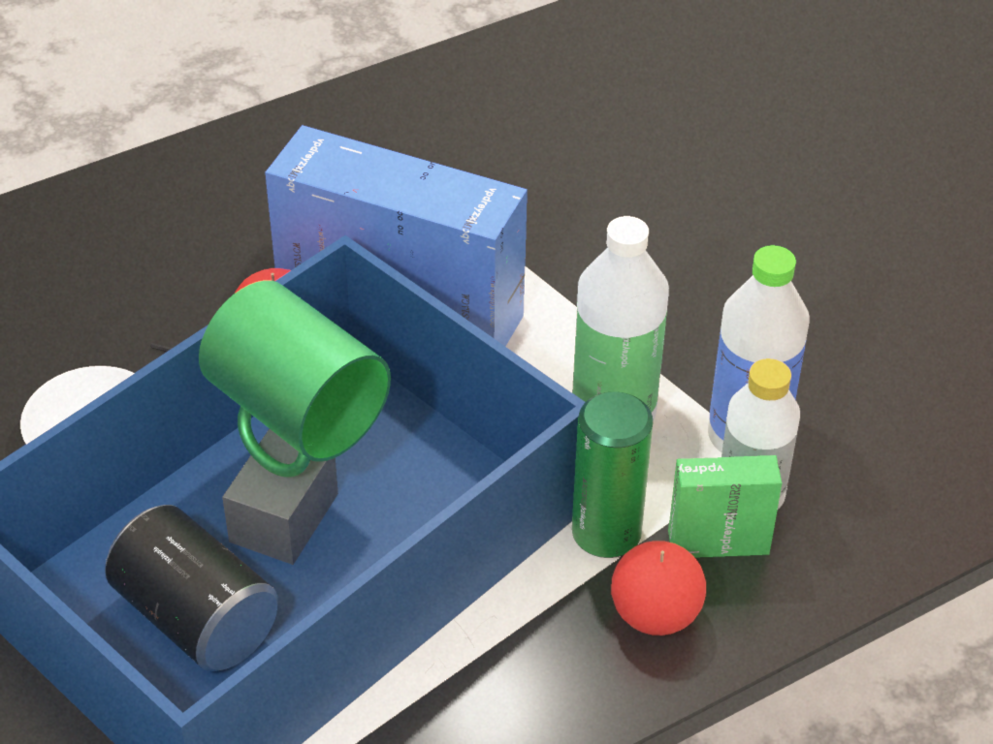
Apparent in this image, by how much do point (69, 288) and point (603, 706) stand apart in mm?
608

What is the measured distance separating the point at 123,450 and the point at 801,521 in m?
0.52

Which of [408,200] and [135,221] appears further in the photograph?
[135,221]

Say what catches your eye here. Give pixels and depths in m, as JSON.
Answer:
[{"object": "mug", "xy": [288, 372], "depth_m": 1.342}, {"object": "bottle", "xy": [621, 319], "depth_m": 1.425}]

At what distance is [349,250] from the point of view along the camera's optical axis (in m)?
1.50

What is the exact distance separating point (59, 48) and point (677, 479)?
2.12m

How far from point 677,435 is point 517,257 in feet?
0.63

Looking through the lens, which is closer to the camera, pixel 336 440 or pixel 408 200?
pixel 336 440

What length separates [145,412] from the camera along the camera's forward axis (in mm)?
1423

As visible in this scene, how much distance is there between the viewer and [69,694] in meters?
1.34

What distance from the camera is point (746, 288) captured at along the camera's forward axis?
1.41 meters

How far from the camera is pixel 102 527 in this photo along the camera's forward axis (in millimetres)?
1452

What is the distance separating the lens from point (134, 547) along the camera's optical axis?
135.1 cm

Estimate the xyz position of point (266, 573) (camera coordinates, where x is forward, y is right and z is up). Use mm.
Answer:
(1423, -171, -150)

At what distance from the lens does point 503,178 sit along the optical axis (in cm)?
173.8

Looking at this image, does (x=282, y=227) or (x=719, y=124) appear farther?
(x=719, y=124)

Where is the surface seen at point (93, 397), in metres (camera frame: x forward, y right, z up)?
(1.537, -0.323, -0.021)

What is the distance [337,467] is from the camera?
149.5 centimetres
